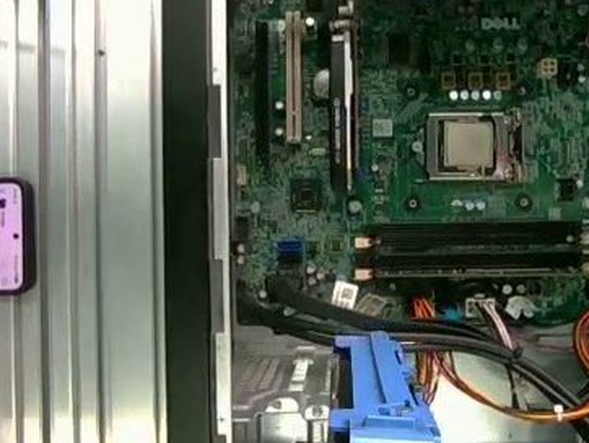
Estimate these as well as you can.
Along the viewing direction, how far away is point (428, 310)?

Its depth is about 38.7 cm.

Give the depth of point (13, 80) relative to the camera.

About 46.4 cm.

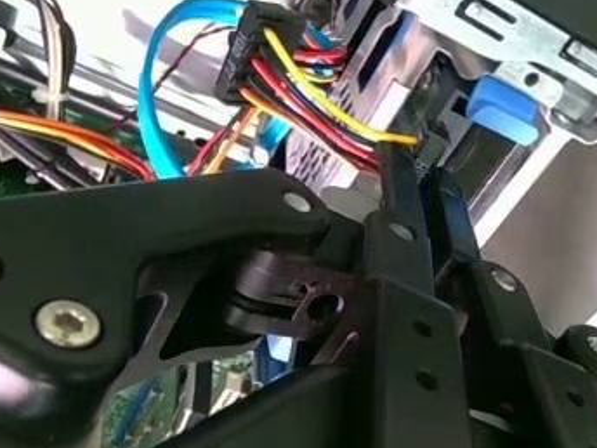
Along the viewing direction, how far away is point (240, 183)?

Its depth is about 11.1 cm.

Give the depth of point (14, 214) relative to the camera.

About 8.3 cm.

